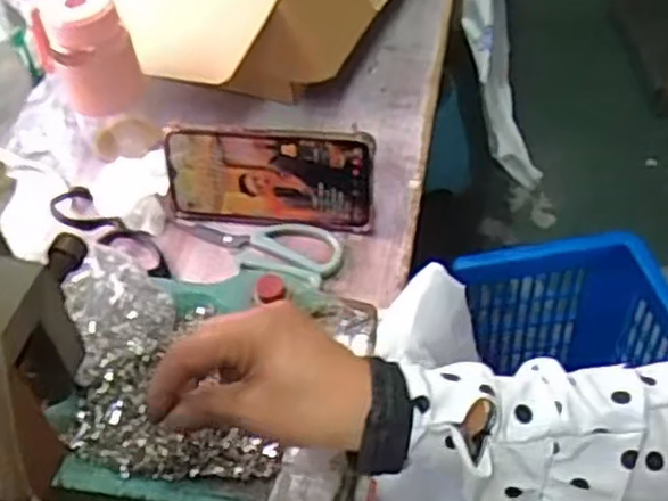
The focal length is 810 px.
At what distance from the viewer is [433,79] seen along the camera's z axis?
29.98 inches

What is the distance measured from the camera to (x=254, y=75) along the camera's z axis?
2.442 feet

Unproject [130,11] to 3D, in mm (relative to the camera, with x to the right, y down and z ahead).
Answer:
(-184, -215, 725)

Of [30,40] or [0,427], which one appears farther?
[30,40]

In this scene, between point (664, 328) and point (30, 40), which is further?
point (664, 328)

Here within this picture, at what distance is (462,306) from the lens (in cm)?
60.5

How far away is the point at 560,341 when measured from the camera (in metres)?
1.204

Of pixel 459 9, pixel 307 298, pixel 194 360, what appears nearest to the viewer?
pixel 194 360

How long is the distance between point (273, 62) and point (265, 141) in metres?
0.140

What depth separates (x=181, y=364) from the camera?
0.385m

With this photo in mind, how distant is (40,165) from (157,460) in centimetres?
38.3

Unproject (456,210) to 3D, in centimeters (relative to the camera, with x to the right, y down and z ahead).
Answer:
(25.9, -8.5, 170.8)

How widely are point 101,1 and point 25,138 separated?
0.598 feet

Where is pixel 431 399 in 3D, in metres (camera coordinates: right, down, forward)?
(0.046, 0.070, 0.383)

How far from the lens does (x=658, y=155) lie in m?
1.813

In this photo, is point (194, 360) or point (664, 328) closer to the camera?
point (194, 360)

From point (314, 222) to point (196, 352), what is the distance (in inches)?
10.99

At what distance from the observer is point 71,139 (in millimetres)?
743

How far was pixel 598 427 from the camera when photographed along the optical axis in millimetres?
386

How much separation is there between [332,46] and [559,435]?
58.0cm

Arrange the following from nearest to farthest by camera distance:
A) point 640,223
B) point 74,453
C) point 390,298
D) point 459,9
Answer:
point 74,453 < point 390,298 < point 459,9 < point 640,223

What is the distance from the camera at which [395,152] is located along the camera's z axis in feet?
2.299

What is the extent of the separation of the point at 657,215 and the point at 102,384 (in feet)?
4.810
